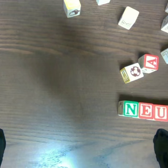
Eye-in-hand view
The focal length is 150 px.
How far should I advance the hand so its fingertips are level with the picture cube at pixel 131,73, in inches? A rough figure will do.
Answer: It's 8 inches.
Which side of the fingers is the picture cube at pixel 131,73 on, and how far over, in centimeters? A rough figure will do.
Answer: Looks like 11 centimeters right.
